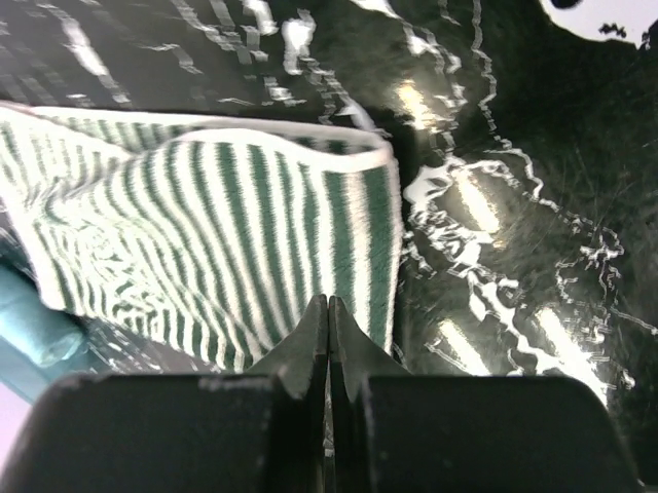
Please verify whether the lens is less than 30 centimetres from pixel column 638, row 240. yes
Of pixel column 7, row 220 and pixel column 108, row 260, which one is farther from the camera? pixel column 7, row 220
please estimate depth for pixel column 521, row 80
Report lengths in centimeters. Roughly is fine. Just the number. 13
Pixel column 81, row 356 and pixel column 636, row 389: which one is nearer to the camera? pixel column 636, row 389
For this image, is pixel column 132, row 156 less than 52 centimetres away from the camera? yes
